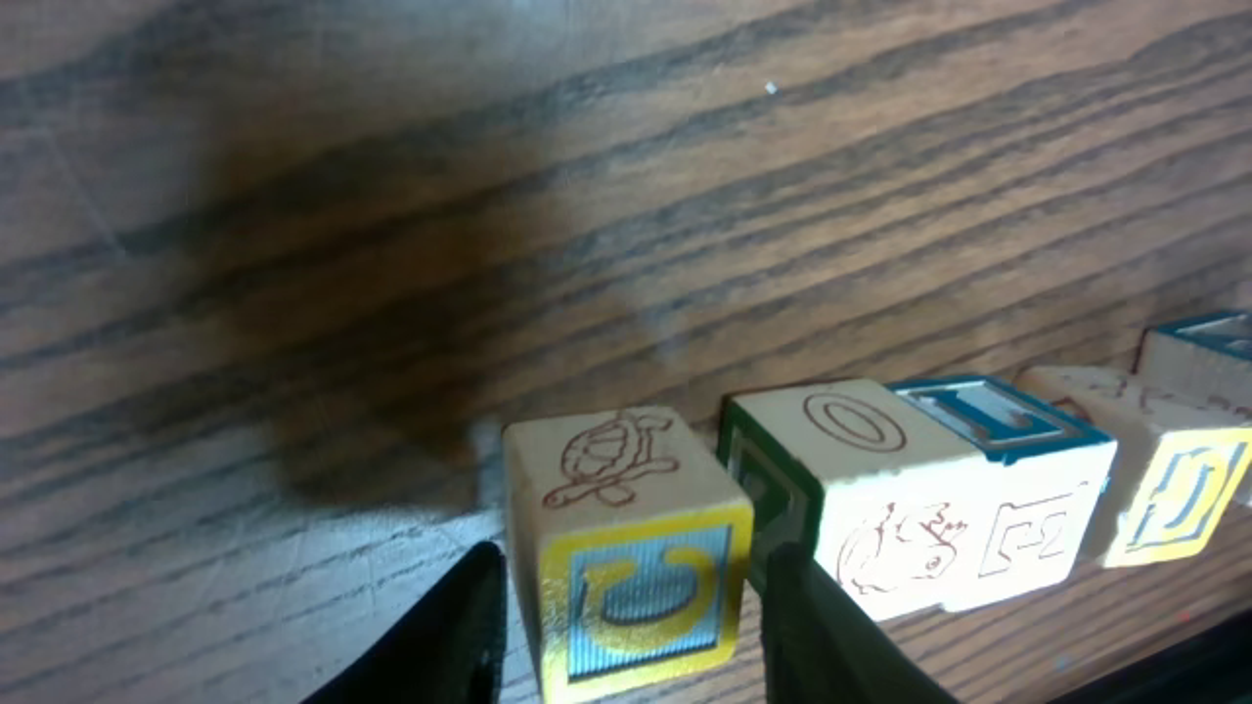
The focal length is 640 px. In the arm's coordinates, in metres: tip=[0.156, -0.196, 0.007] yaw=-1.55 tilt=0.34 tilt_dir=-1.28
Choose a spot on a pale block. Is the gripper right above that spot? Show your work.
Pale block: at (1049, 452)
Spot straight below the gripper: (621, 578)
Error right in the image ≈ 0.069 m
Error up in the image ≈ 0.015 m
Image right, in the arm's axes = (cos(yaw), sin(yaw)) = (cos(-1.55), sin(-1.55)) = (0.021, -1.000)
Image up, in the arm's axes = (-sin(yaw), cos(yaw)) = (1.000, 0.021)
Move = error right × image right + error up × image up = 0.069 × (0.021, -1.000) + 0.015 × (1.000, 0.021) = (0.016, -0.069) m
New position = tip + move = (0.156, -0.196) + (0.016, -0.069) = (0.172, -0.265) m
Distance to move = √(0.016² + (-0.069)²) = 0.071 m
Lined up (within 0.02 m)? 0.071 ≥ 0.02, so no
